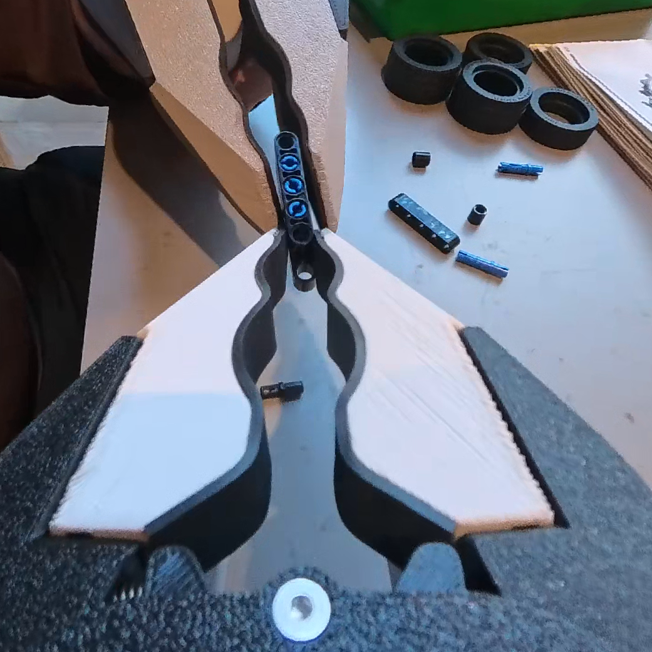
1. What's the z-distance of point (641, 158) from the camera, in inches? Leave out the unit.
11.4
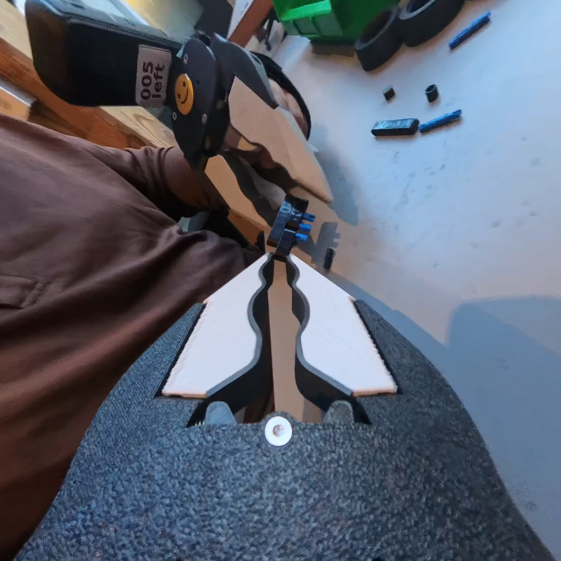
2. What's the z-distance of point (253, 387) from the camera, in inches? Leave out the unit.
2.8
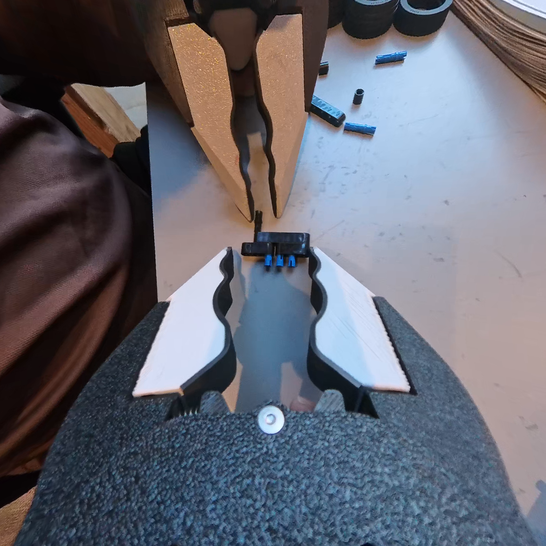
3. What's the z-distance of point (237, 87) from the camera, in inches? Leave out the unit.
6.4
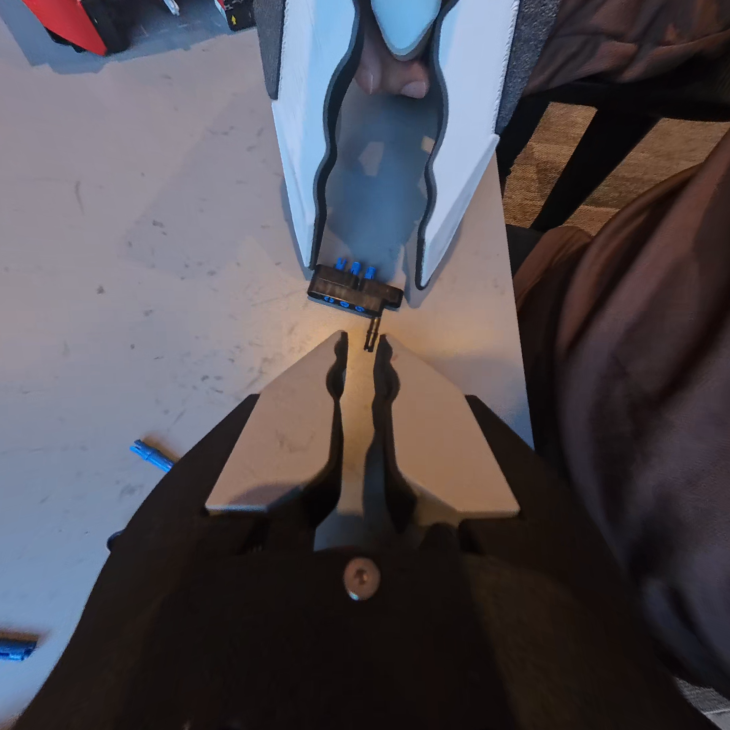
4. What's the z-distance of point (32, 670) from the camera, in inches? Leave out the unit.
4.4
